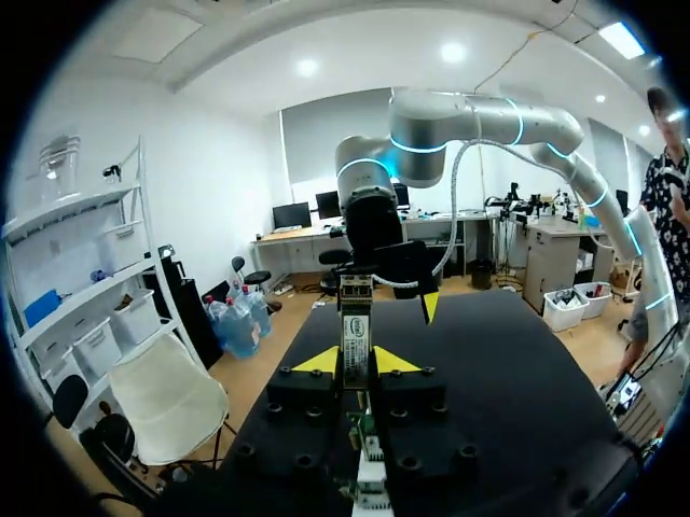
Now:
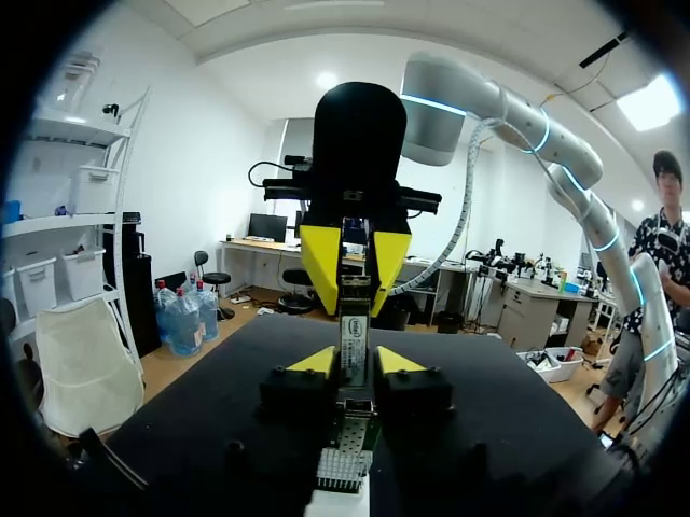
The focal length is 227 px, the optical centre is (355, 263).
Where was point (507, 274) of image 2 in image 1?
[526, 216]
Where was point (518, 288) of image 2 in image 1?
[538, 229]
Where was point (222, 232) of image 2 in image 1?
[251, 233]
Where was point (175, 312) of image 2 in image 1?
[230, 321]
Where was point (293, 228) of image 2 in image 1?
[317, 211]
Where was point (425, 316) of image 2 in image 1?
[458, 266]
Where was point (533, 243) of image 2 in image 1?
[547, 182]
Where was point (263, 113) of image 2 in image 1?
[255, 112]
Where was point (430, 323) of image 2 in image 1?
[464, 273]
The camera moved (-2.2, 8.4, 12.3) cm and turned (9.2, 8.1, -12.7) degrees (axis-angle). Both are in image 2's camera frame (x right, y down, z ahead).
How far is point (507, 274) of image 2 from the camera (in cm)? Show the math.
In image 1: (526, 216)
Lens distortion: too large to triangulate
Depth ~ 173.0 cm
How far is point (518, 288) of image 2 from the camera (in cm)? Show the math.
In image 1: (538, 229)
Lens distortion: too large to triangulate
Depth ~ 156.4 cm
